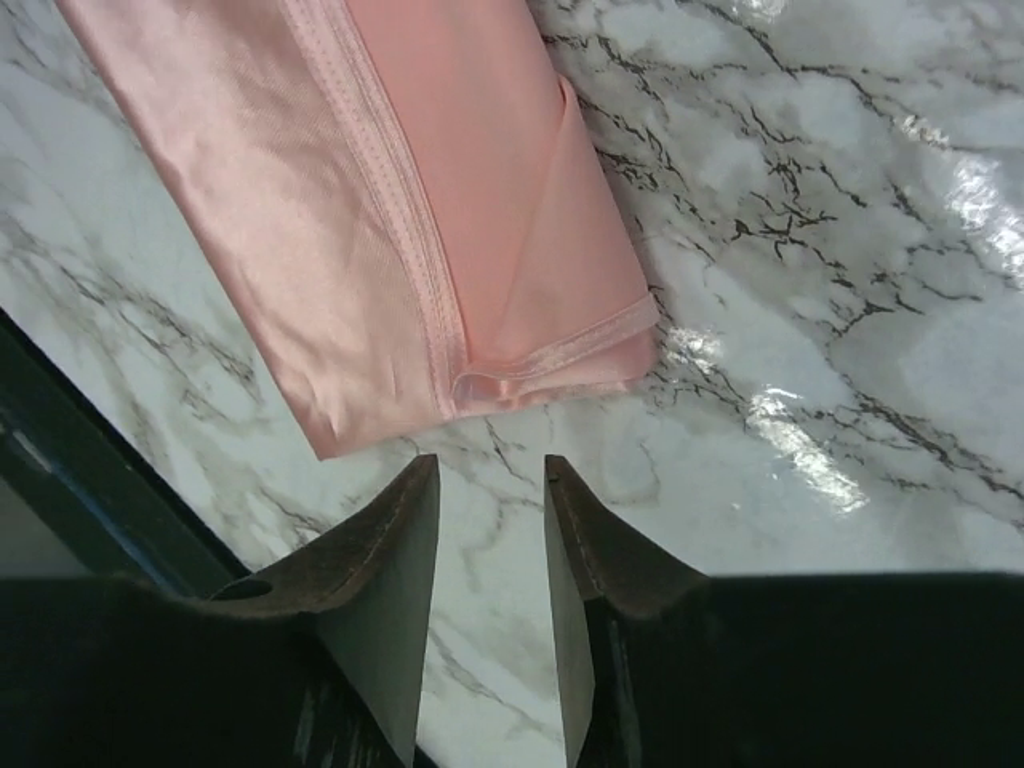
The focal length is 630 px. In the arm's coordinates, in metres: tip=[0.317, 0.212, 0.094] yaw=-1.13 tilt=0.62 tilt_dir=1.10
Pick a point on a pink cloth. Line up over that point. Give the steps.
Pink cloth: at (378, 167)
Going straight down, the gripper lands at: (561, 394)
Error right in the picture ≈ -0.077 m
Error up in the picture ≈ 0.063 m
Picture right, in the arm's axes = (cos(yaw), sin(yaw)) = (cos(-1.13), sin(-1.13)) = (0.427, -0.904)
Picture up, in the arm's axes = (-sin(yaw), cos(yaw)) = (0.904, 0.427)
Move = error right * picture right + error up * picture up = -0.077 * (0.427, -0.904) + 0.063 * (0.904, 0.427) = (0.024, 0.097) m
Target = tip + move = (0.317, 0.212) + (0.024, 0.097) = (0.341, 0.309) m
Length of the move = sqrt(0.024^2 + 0.097^2) = 0.100 m
Lined up before moving (within 0.02 m)? 0.100 >= 0.02, so no
